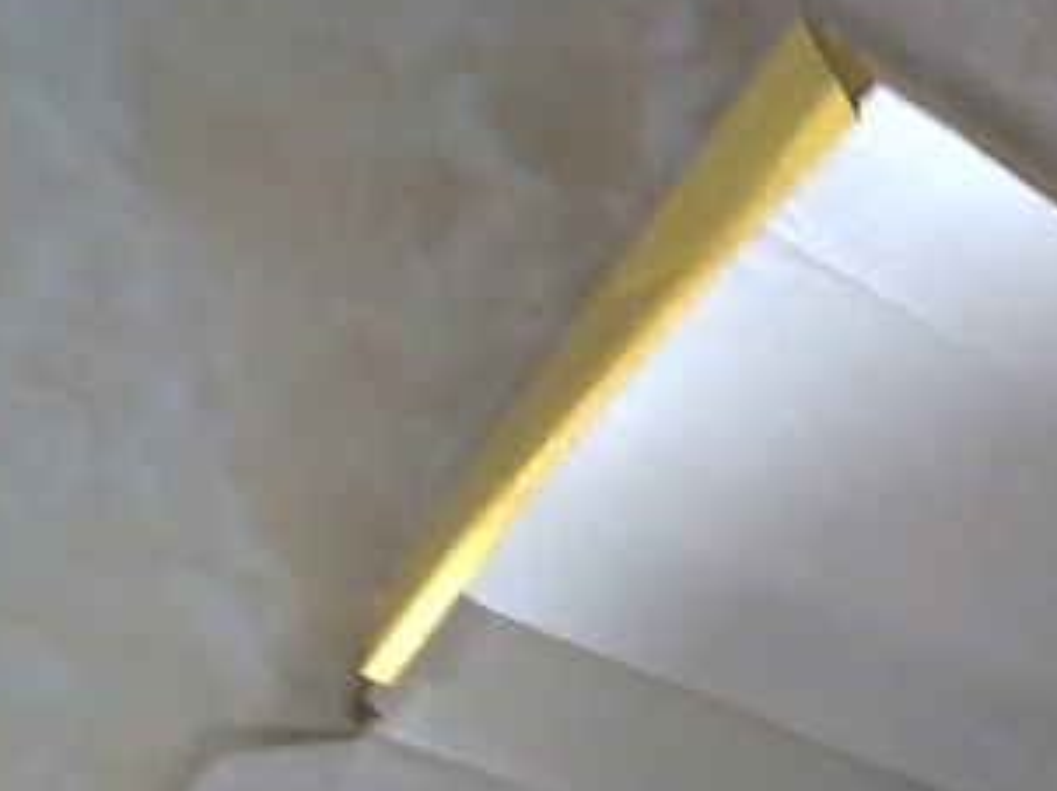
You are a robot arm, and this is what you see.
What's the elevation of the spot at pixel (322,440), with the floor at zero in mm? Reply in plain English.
It's 0 mm up.
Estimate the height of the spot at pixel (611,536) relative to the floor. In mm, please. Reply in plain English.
Its height is 17 mm.
